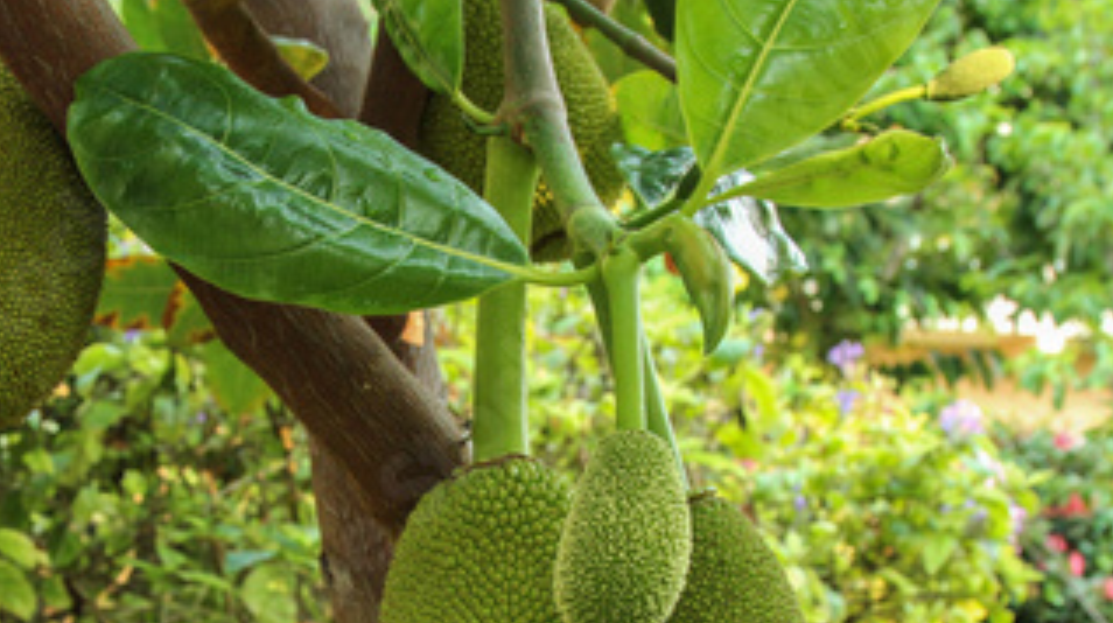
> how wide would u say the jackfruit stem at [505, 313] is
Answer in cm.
2.8 centimetres
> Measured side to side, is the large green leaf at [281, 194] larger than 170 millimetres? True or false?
false
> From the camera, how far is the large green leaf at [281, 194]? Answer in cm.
119.2 centimetres
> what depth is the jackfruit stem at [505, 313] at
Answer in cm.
132.3 centimetres
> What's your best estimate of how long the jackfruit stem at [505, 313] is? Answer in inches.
7.0 inches
